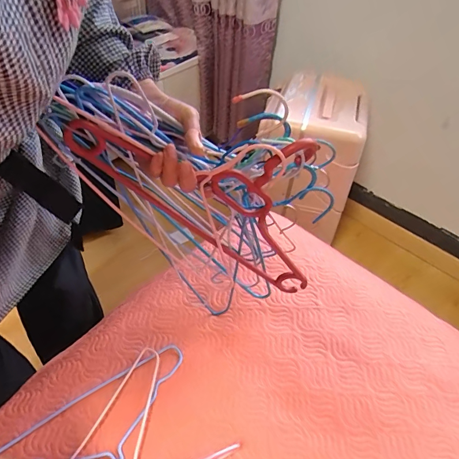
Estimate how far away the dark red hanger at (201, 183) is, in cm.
46.9
